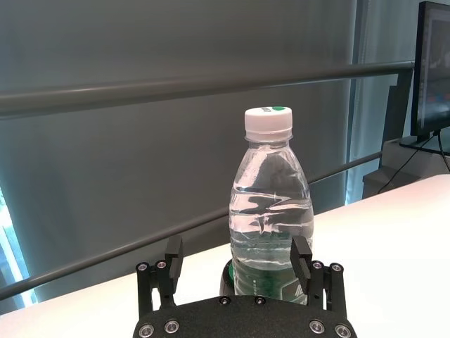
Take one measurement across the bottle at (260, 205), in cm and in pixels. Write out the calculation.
True size ≈ 5.8 cm
Endpoints: (229, 205), (311, 205)
Apparent size = 311 - 229 = 82 px
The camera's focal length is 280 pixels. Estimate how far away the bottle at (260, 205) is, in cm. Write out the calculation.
Distance = focal length × true size / apparent size = 280 × 5.8 / 82 = 19.8 cm
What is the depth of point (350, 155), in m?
1.315
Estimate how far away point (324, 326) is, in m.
0.096
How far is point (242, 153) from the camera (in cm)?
99.5
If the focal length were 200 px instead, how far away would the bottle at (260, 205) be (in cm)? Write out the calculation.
Distance = focal length × true size / apparent size = 200 × 5.8 / 82 = 14.1 cm
